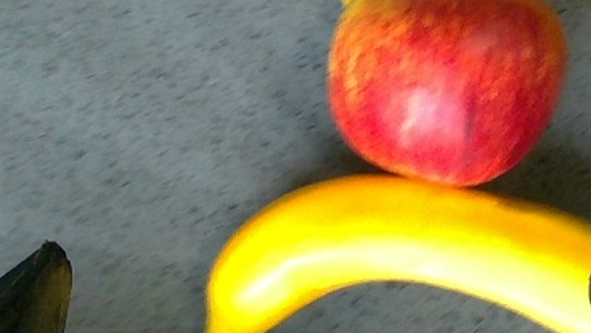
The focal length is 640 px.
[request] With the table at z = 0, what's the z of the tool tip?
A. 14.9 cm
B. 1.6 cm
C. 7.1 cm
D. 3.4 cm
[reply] A. 14.9 cm
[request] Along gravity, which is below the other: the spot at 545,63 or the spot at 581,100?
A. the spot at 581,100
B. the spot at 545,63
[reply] A. the spot at 581,100
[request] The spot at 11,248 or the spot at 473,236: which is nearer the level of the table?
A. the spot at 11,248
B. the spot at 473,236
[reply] A. the spot at 11,248
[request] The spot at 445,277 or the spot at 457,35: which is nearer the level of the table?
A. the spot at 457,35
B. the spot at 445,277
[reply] B. the spot at 445,277
